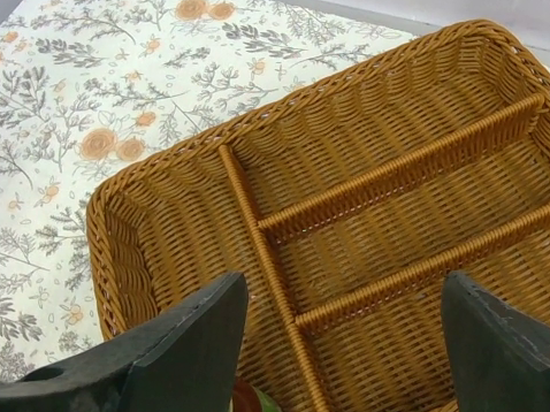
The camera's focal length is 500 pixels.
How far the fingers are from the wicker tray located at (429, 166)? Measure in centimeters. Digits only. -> 28.7
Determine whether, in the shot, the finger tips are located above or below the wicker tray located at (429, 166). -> below
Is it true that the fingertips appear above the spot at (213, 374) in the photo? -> yes
